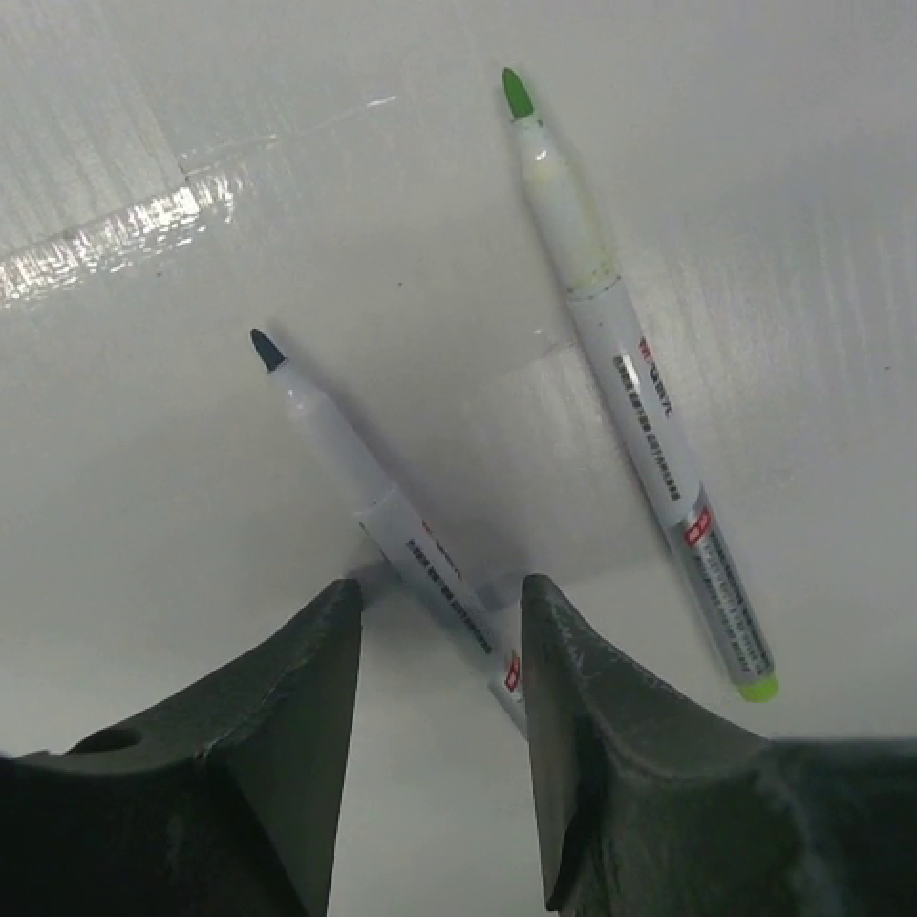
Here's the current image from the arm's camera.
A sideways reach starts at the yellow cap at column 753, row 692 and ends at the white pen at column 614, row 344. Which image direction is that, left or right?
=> left
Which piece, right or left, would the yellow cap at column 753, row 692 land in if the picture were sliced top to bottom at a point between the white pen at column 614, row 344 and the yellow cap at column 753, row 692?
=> right
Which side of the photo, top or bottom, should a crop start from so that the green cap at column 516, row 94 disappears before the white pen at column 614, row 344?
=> top
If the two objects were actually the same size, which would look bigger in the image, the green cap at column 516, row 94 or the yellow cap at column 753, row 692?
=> the green cap
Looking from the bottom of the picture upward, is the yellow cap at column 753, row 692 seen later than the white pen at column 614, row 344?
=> no
